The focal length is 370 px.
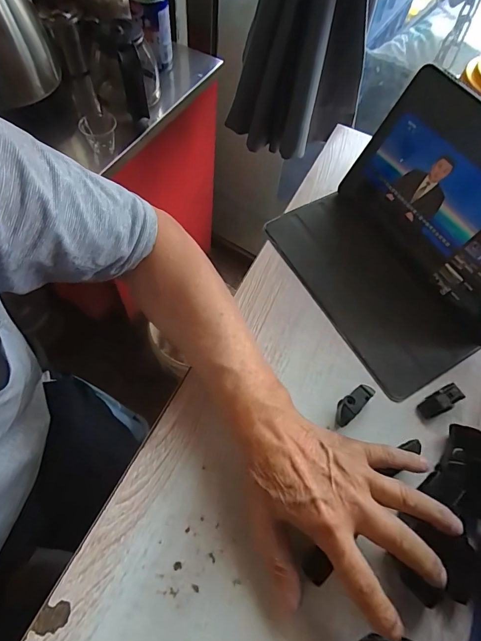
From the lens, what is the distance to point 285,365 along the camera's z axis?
39.4 centimetres

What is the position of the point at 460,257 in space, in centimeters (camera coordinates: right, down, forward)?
(23.1, -6.7, 40.5)

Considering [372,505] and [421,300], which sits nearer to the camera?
[372,505]

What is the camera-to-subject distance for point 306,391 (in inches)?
15.27

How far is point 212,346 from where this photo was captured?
0.336 metres

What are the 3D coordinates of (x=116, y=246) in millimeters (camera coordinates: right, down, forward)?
(-107, -64, 313)

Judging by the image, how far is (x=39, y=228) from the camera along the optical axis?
0.258m

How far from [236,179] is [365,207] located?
0.894 meters

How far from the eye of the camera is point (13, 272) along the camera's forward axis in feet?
0.898

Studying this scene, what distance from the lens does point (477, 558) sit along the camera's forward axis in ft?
1.076

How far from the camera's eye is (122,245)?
317 mm

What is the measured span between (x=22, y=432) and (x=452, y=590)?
41.6cm

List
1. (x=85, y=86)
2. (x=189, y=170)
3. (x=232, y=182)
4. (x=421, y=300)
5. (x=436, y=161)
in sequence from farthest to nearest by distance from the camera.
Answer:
(x=232, y=182)
(x=189, y=170)
(x=85, y=86)
(x=421, y=300)
(x=436, y=161)

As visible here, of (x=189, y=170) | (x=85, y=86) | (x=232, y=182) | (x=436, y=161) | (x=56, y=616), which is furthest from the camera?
(x=232, y=182)

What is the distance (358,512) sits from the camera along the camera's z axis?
11.56 inches

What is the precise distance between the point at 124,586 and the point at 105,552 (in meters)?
0.029

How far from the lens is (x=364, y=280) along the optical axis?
442 mm

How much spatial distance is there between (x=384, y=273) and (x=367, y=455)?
0.214 metres

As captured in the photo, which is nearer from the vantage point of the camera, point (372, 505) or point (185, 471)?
point (372, 505)

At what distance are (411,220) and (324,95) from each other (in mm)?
290

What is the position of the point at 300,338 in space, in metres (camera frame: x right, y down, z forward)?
(0.064, 0.018, 0.409)

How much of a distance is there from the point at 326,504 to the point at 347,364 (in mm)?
152

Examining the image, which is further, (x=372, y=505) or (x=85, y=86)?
(x=85, y=86)
